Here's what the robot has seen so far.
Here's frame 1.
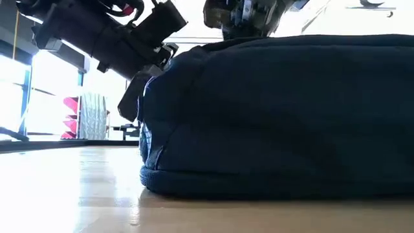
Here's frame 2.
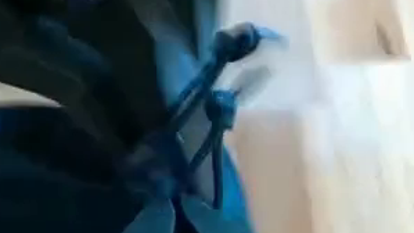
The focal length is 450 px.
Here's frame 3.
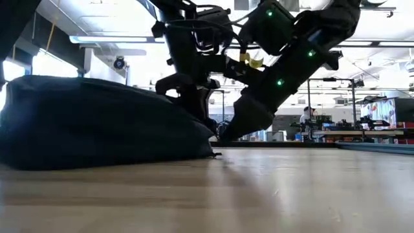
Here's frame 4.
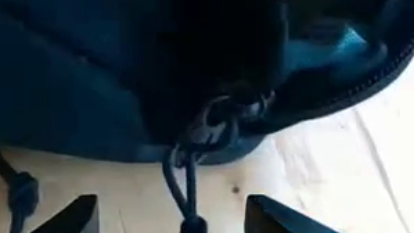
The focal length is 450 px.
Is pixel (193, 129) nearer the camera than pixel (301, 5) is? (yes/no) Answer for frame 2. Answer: Yes
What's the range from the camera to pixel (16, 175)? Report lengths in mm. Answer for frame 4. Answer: 124 mm
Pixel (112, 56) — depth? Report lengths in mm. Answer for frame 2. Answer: 118 mm
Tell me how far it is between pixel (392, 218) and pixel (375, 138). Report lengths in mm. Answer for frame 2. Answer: 38 mm
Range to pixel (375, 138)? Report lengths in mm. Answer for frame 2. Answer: 229 mm
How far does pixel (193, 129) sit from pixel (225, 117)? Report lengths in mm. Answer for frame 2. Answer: 15 mm
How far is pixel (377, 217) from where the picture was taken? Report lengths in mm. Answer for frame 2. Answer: 219 mm
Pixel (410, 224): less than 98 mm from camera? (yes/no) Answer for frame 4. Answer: No
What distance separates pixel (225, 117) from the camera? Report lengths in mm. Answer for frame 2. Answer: 137 mm
